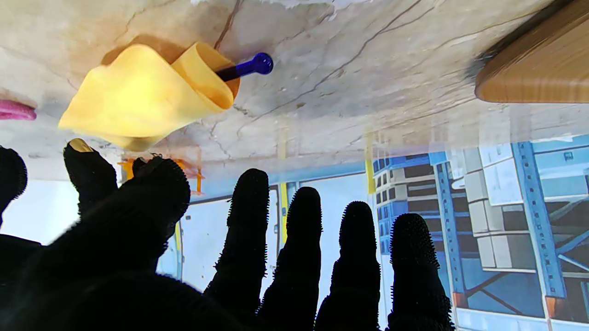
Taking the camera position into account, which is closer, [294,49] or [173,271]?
[294,49]

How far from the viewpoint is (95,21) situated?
4.06 inches

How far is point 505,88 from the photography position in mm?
148

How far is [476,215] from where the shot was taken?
0.365 meters

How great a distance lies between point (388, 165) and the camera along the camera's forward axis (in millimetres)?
457

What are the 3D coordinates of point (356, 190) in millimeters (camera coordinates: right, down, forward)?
(133, 32, 490)

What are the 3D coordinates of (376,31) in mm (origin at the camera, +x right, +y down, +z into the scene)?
(40, -65, 113)

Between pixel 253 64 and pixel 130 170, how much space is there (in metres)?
0.379

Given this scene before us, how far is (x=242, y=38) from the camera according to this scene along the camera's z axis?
0.383ft

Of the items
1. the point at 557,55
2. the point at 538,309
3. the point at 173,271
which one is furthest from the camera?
the point at 173,271

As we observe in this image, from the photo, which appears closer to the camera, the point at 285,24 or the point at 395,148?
the point at 285,24

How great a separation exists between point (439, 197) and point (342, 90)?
31.6 centimetres

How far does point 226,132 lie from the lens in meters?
0.272

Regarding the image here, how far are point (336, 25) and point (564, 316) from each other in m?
0.431

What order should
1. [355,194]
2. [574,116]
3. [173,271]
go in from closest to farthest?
[574,116], [355,194], [173,271]

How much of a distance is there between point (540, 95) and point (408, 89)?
0.254 ft

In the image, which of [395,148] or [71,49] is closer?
[71,49]

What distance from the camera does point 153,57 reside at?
117 millimetres

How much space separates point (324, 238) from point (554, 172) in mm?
361

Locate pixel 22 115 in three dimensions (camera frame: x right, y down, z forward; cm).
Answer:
(-20.5, -4.5, 19.1)

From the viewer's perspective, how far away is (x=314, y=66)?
14.2 cm

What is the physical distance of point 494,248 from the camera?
345 millimetres

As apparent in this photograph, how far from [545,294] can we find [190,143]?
1.582 feet
